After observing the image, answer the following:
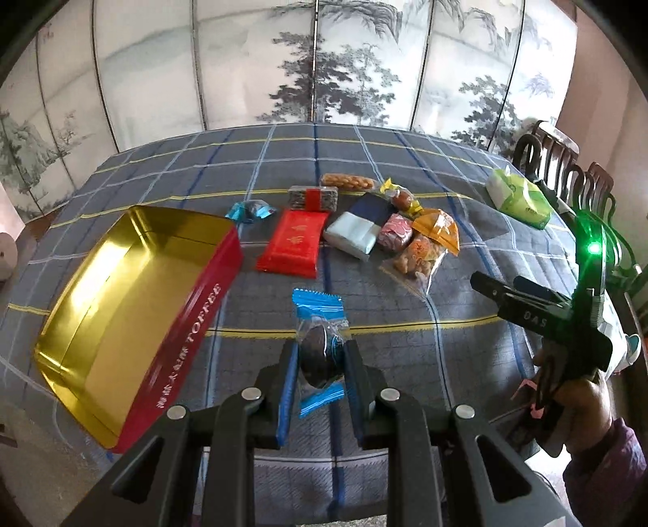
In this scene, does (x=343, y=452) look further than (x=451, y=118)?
No

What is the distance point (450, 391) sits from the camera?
17.9 cm

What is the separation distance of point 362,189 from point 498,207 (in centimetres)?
27.8

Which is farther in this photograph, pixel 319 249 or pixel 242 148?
pixel 242 148

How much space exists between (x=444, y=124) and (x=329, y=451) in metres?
1.38

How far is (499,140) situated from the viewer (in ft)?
3.13

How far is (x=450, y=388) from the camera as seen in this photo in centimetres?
18.1

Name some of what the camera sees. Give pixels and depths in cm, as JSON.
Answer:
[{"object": "plaid-covered table", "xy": [405, 357], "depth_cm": 20.0}]

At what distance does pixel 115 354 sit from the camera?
18.2cm

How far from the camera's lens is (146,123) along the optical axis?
0.78 metres

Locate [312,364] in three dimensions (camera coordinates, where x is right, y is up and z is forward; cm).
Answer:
(-0.3, -3.8, 10.6)

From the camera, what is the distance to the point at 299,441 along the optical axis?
0.508 feet

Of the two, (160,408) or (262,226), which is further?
(262,226)

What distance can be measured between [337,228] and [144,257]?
0.809ft

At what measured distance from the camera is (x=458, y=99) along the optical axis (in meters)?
0.83

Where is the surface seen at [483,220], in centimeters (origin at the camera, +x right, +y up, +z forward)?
(25.9, 9.1, 32.0)

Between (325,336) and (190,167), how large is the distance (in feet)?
1.50

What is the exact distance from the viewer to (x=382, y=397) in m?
0.07
